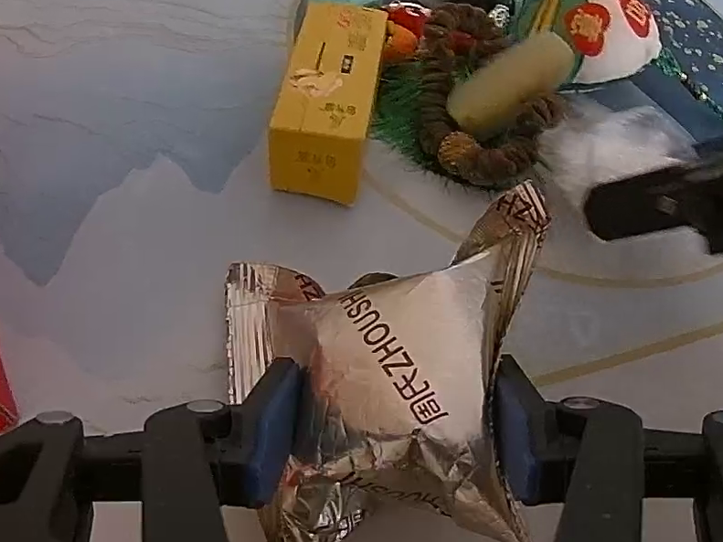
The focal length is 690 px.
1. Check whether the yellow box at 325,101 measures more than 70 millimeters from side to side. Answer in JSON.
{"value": false}
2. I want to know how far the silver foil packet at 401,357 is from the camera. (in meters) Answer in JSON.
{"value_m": 0.14}
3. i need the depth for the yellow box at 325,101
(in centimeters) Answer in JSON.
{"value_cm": 21}
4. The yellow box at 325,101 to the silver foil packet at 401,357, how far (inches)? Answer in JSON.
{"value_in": 4}
